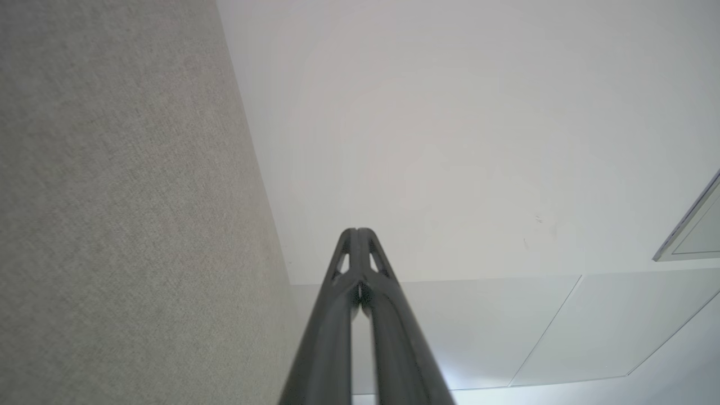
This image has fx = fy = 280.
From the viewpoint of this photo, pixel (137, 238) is 176 millimeters away.
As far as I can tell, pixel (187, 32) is 247 millimeters from the camera.
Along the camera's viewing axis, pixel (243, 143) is 362 millimeters out.
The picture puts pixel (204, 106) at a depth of 269 millimeters.
